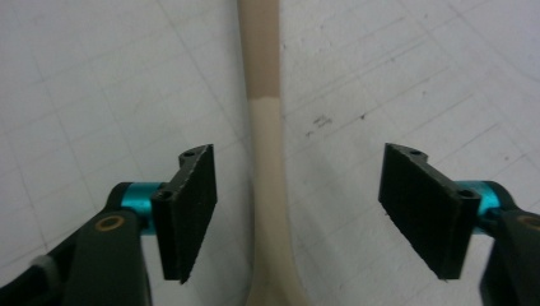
Input: Please tell me the depth of the spot at (298,158) as seen from the camera.
A. 7 cm
B. 13 cm
C. 45 cm
D. 24 cm
Output: B
Input: Is the spot at (405,27) at a shallower depth than the spot at (340,129)?
A. Yes
B. No
Output: B
Input: Find the distance between the spot at (289,258) and the camera.
A. 17 cm
B. 12 cm
C. 6 cm
D. 8 cm
Output: B
Input: depth from camera for the spot at (212,126)
A. 14 cm
B. 5 cm
C. 8 cm
D. 3 cm
Output: A
